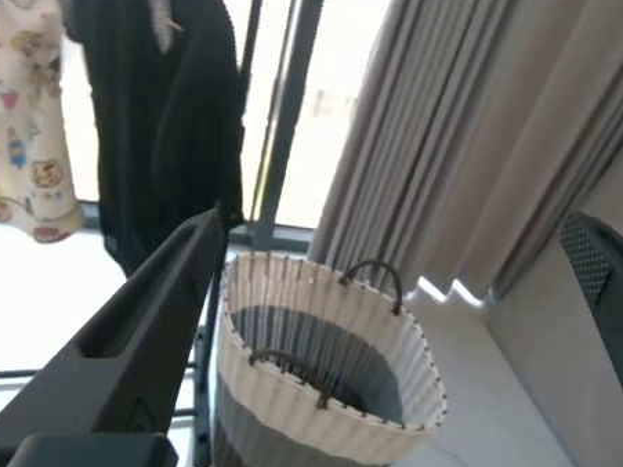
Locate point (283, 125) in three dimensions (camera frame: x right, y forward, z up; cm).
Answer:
(-8.2, 139.4, 33.5)

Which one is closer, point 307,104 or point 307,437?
point 307,437

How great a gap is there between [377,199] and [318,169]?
294mm

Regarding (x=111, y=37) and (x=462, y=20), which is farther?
(x=462, y=20)

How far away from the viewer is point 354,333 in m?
1.034

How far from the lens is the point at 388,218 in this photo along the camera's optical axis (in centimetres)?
146.9

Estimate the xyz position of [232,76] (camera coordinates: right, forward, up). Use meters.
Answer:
(-0.099, 0.582, 0.201)

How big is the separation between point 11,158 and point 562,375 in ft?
5.060

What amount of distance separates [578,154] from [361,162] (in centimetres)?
77.2

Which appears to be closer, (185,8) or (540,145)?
(185,8)

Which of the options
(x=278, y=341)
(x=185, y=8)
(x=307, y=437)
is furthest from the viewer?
(x=278, y=341)

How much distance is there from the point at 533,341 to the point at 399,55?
1077 mm

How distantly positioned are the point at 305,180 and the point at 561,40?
920 millimetres

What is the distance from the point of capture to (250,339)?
104.9 cm

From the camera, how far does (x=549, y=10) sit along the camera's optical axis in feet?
3.867

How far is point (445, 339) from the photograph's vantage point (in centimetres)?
156.8

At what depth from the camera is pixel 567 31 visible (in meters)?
1.212

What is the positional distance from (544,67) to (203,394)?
1329mm

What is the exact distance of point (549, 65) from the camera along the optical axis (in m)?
1.261

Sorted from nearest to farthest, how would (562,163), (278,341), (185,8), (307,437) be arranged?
1. (185,8)
2. (307,437)
3. (278,341)
4. (562,163)

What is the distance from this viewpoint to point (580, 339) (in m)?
1.340

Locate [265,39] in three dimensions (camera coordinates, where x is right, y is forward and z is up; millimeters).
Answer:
(-129, 1308, 563)

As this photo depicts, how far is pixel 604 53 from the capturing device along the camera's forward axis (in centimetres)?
126.2
